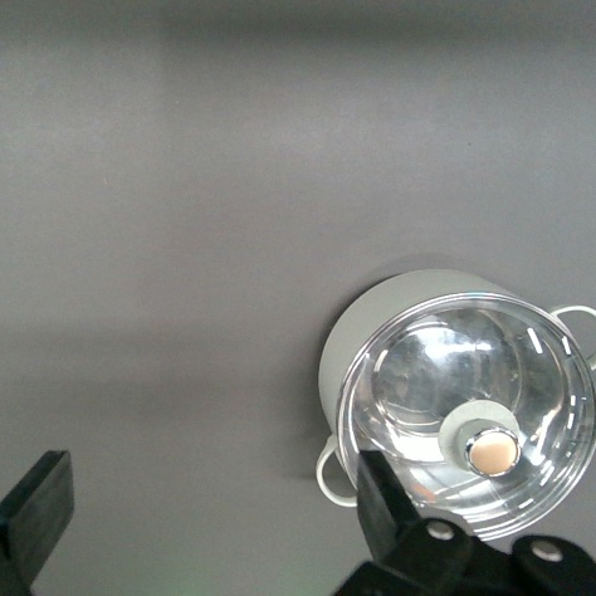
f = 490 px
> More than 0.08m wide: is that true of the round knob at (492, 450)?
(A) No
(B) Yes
A
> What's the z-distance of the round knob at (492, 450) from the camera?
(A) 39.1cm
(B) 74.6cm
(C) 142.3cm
A
